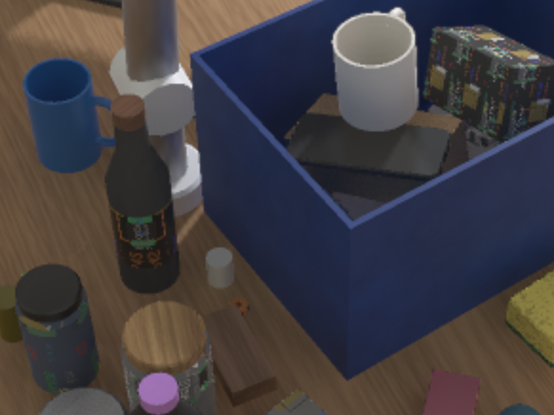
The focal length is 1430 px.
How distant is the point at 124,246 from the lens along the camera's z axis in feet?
4.530

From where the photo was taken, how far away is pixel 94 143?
153.1cm

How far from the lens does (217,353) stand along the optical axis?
4.428 ft

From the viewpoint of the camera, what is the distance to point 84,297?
50.80 inches

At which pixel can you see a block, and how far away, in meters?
(238,356), 1.346 meters

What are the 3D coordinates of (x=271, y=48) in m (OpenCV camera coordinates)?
(-0.005, -0.154, 1.385)

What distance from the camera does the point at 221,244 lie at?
4.817 feet

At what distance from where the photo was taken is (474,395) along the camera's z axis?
1308 millimetres

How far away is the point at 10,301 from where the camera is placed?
1359 mm

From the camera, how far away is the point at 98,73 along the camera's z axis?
164.2 cm
